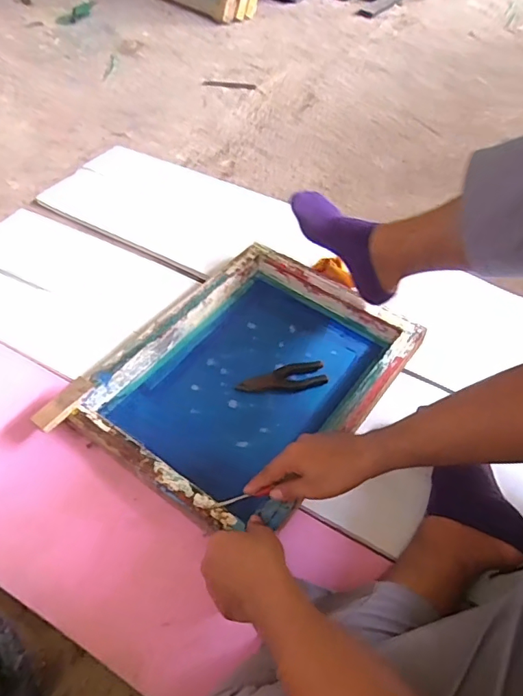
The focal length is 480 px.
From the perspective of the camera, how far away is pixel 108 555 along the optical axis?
2.009 feet

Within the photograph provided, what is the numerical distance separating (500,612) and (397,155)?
997 millimetres

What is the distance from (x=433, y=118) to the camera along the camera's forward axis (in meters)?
1.22

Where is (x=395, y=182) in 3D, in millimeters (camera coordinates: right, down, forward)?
(307, -373, 1114)

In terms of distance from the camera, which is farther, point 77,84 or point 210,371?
point 77,84

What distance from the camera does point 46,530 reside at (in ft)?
2.04

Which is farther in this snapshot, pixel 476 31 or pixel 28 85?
pixel 476 31

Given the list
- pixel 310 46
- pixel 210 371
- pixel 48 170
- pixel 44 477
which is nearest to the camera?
pixel 44 477

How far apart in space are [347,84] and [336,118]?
0.648 feet

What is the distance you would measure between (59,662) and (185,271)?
64.2 centimetres

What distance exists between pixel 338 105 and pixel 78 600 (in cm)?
126.7

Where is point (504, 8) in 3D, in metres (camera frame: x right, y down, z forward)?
(0.859, -1.186, 1.734)

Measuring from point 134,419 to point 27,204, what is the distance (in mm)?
619

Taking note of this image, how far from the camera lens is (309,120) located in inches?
49.56

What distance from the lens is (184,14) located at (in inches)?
62.55

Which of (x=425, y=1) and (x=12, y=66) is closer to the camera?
(x=12, y=66)

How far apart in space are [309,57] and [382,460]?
1.42 m

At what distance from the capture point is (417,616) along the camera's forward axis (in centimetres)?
48.5

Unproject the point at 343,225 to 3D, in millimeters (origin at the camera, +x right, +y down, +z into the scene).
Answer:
(130, -189, 767)

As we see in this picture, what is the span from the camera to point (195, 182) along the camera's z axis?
1122 millimetres

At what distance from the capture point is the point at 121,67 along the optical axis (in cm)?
143.7

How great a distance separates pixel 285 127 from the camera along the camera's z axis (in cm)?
125.7

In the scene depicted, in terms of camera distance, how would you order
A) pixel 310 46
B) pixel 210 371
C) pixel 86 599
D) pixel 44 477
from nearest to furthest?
pixel 86 599, pixel 44 477, pixel 210 371, pixel 310 46
